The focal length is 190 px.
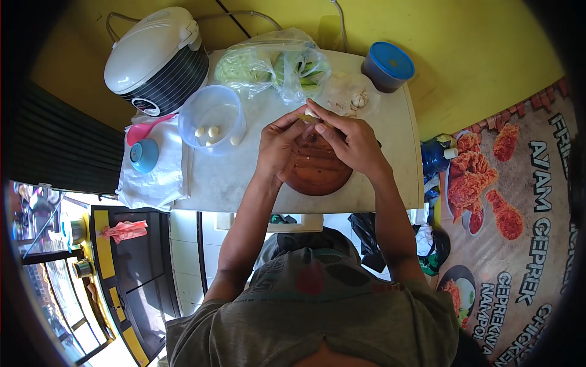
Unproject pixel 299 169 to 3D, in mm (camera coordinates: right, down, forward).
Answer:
(6, -25, 426)

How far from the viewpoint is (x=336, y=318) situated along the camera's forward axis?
0.163 m

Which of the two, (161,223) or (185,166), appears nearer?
(185,166)

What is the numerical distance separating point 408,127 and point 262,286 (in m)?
0.573

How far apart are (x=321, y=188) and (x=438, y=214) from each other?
1.499 m

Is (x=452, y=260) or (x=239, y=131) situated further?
(x=452, y=260)

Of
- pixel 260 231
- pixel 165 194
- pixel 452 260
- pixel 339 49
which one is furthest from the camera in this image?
pixel 452 260

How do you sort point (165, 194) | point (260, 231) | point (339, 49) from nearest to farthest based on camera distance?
point (260, 231)
point (165, 194)
point (339, 49)

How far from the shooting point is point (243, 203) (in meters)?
0.319

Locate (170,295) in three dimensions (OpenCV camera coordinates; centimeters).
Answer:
(-99.3, 90.2, 101.4)

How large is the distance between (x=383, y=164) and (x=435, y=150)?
134.2cm

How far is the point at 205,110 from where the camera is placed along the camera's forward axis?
17.21 inches

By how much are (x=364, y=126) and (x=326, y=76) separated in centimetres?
24.8

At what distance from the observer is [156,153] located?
1.362 ft

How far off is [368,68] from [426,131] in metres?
1.072

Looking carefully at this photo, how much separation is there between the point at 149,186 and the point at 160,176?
49mm

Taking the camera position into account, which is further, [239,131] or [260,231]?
[239,131]

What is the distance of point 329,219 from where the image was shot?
1396 millimetres

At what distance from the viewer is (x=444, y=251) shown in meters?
1.098

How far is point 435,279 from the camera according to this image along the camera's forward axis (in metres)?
1.126

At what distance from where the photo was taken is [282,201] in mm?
444

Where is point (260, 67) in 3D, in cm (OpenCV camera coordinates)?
(-7.6, -23.9, 34.1)

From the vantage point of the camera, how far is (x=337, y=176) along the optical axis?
0.435 meters
